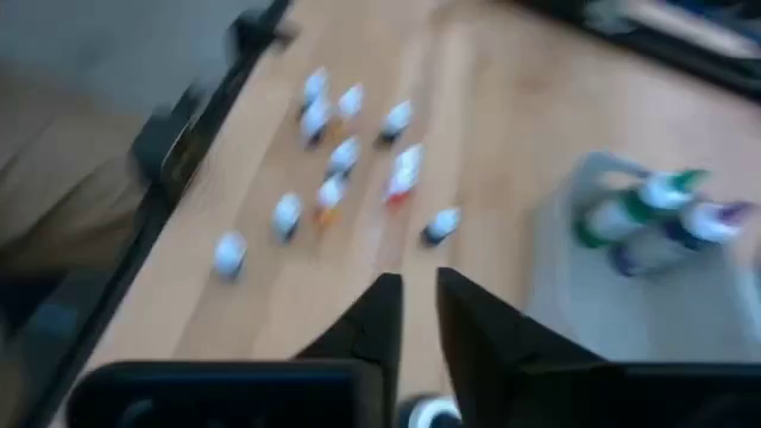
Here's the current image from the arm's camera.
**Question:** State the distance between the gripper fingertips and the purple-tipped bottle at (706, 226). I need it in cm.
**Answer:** about 30.6cm

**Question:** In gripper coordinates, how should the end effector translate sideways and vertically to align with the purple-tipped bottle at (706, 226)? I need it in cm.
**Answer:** 24.1cm to the right; 5.6cm down

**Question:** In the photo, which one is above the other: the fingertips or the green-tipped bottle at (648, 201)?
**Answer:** the green-tipped bottle at (648, 201)

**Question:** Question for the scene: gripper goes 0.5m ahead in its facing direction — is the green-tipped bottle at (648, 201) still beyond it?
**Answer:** nope

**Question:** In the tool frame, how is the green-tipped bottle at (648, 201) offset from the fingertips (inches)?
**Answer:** 8.0in to the right; 1.7in down; 7.8in forward

